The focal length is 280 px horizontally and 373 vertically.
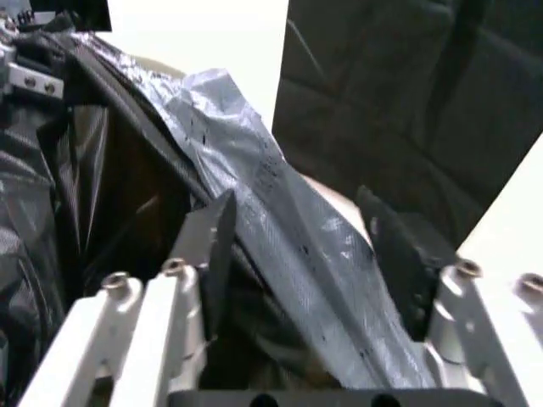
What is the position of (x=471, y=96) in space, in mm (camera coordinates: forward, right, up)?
(286, 213, 86)

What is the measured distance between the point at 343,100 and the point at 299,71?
7.1 centimetres

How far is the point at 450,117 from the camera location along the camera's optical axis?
30.5cm

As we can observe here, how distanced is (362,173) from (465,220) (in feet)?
0.45

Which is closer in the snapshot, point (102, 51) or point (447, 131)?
point (102, 51)

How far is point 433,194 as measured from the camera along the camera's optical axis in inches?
13.55

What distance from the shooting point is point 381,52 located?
334 mm

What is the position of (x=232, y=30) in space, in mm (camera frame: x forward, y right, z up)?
(509, -65, 243)

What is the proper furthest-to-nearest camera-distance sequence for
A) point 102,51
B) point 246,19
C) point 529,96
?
point 246,19 → point 529,96 → point 102,51

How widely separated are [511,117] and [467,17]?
87mm

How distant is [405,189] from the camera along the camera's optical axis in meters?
0.37

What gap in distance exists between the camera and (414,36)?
0.31m

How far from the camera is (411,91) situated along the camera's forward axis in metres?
0.33

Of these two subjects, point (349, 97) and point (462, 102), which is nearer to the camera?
point (462, 102)

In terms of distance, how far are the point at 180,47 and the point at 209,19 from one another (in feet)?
0.41

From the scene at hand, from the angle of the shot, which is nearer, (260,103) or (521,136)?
(521,136)

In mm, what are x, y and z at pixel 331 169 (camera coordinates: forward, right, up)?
(445, 102, 44)

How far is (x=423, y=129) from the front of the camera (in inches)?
13.01

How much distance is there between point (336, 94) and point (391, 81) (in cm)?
7.5

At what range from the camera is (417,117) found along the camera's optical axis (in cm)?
33.1

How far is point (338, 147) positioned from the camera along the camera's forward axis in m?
0.42

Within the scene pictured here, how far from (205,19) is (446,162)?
467 mm

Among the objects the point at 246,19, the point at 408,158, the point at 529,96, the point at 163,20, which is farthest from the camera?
the point at 163,20
